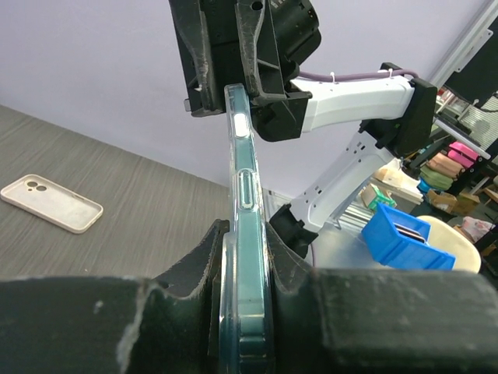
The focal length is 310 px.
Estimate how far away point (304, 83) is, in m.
0.376
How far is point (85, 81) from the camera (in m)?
0.708
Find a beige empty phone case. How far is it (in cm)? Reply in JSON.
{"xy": [50, 204], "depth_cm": 53.0}
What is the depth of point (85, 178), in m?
0.625
